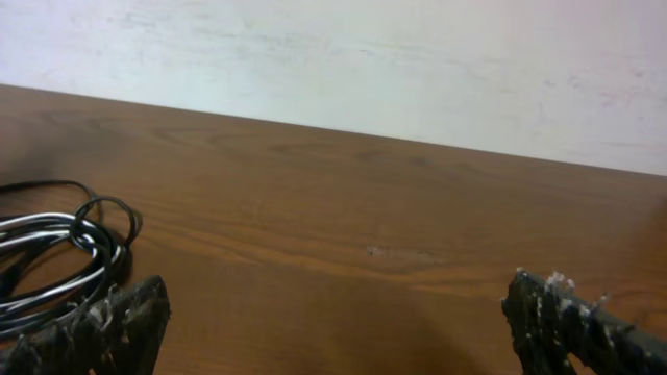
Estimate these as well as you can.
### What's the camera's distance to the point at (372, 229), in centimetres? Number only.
38

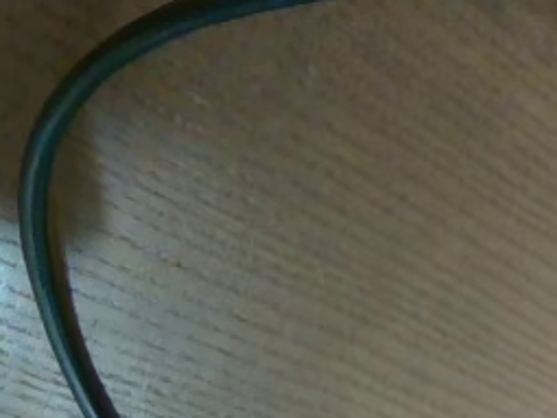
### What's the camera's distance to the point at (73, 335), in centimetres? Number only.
15

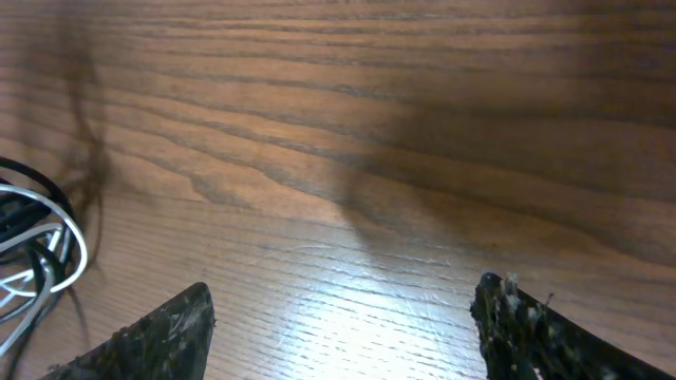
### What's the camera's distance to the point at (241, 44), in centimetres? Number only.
17

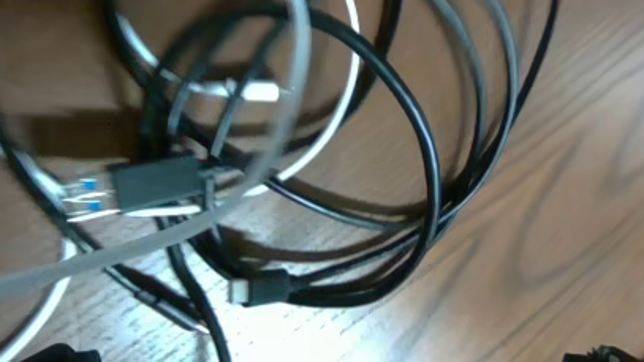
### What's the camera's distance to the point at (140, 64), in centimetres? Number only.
17

